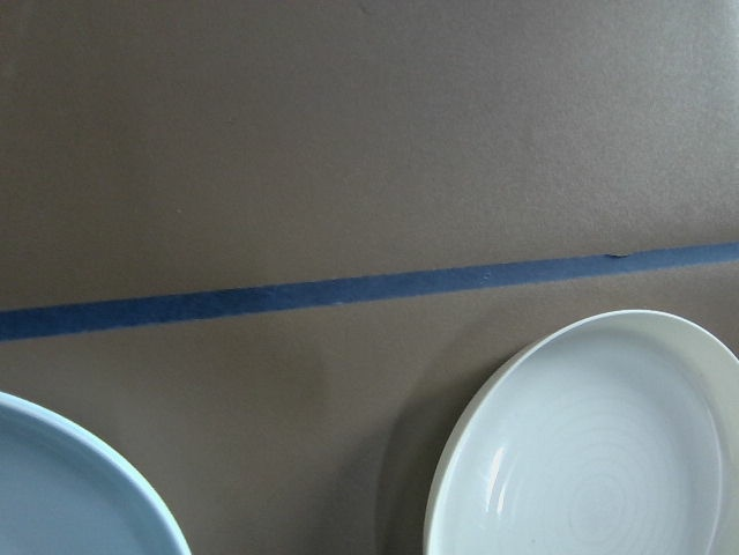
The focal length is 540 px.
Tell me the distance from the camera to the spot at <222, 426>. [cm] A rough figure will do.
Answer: 19 cm
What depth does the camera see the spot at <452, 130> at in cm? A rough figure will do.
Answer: 22 cm
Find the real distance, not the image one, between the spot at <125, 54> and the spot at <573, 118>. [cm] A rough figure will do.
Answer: 18 cm
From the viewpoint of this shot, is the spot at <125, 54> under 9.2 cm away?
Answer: no
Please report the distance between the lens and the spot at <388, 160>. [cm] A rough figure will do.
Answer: 21 cm
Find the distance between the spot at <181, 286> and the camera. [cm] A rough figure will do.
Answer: 19 cm
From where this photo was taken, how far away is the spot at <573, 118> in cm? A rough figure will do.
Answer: 24 cm
